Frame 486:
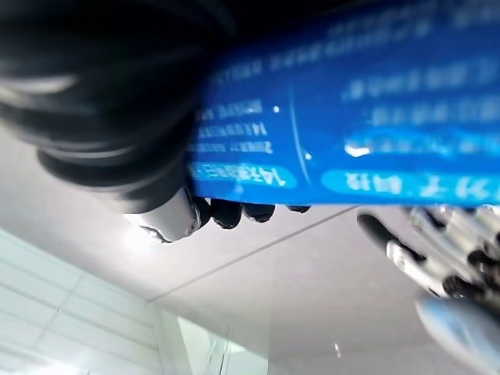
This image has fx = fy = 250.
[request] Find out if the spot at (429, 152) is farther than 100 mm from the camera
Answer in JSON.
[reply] {"estimate": false}
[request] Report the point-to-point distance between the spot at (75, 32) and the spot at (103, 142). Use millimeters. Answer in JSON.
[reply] {"estimate_mm": 24}
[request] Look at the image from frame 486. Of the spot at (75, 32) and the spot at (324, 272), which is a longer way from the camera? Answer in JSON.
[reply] {"estimate": "spot at (324, 272)"}
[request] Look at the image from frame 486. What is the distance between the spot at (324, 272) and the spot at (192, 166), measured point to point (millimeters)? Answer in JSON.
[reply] {"estimate_mm": 1003}
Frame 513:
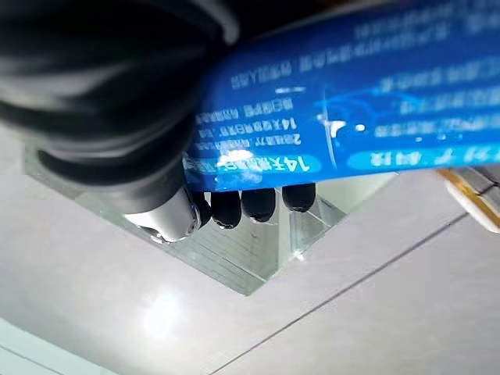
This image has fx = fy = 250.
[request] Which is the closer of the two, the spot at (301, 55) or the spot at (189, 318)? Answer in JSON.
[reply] {"estimate": "spot at (301, 55)"}
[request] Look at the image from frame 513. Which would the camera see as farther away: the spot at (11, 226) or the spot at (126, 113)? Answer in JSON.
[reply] {"estimate": "spot at (11, 226)"}
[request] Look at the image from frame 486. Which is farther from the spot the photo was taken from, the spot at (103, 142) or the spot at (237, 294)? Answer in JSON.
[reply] {"estimate": "spot at (237, 294)"}
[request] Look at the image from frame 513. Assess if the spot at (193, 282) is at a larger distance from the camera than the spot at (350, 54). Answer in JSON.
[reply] {"estimate": true}
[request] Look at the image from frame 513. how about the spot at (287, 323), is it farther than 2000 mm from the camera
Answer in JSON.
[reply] {"estimate": false}
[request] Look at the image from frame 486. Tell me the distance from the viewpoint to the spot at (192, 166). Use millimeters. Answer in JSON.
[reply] {"estimate_mm": 97}
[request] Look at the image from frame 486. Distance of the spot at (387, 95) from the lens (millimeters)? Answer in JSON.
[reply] {"estimate_mm": 61}
